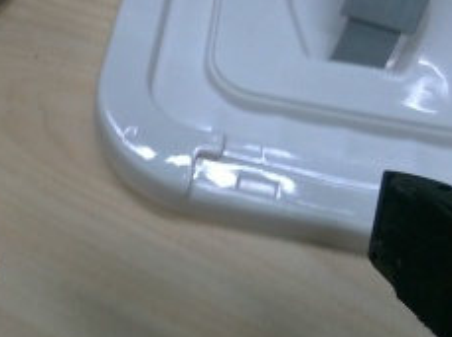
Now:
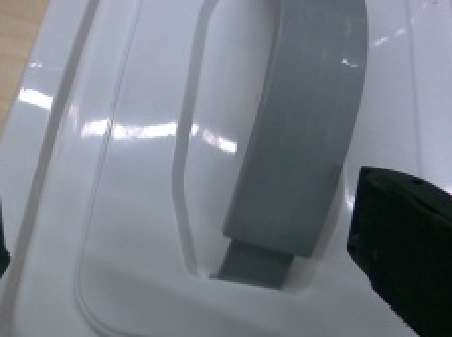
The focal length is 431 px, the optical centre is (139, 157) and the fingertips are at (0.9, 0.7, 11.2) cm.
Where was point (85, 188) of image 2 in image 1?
out of view
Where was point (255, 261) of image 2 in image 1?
[367, 39]
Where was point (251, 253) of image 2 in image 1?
[363, 32]
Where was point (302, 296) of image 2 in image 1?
[402, 78]
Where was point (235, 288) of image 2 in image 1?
[346, 69]
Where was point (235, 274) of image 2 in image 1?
[347, 54]
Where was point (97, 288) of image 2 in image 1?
[229, 49]
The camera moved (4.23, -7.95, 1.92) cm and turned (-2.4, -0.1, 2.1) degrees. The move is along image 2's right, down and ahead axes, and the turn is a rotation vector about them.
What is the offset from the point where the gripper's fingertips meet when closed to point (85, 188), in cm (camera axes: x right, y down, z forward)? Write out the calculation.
Same point in image 1: out of view, so can't triangulate
Depth ≈ 15.0 cm
Right of the camera = (x - centre x) × depth / focal length = (85 - 139) × 15.0 / 431 = -1.9 cm
Down from the camera = (y - centre y) × depth / focal length = (188 - 157) × 15.0 / 431 = 1.1 cm
Offset = (right, down, depth) - fingertips = (-1.9, 1.1, 15.0) - (0.9, 0.7, 11.2) = (-2.8, 0.4, 3.8) cm
Between the fingers? no
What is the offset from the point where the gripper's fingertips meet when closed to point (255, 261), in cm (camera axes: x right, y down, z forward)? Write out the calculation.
Same point in image 1: (367, 39)
Lens distortion: small
Corrected for the turn = (367, 39) rotated by (2.4, 0.1, -2.1) degrees = (366, 11)
Parallax in y = 11 - 261 = -250 px
Pixels from centre = 11 - 157 = -146 px
Depth = (focal length × move down - pixels from centre × move ahead) / parallax = (431 × (-7.95) - (-146) × 1.92) / (-250) = (-3426.45 - (-280.32)) / (-250) = -3146.13 / (-250) = 12.6 cm
Right of the camera = (x - centre x) × depth / focal length = (255 - 139) × 12.6 / 431 = 3.4 cm
Down from the camera = (y - centre y) × depth / focal length = (261 - 157) × 12.6 / 431 = 3.0 cm
Offset = (right, down, depth) - fingertips = (3.4, 3.0, 12.6) - (0.9, 0.7, 11.2) = (2.5, 2.3, 1.4) cm
Between the fingers? no
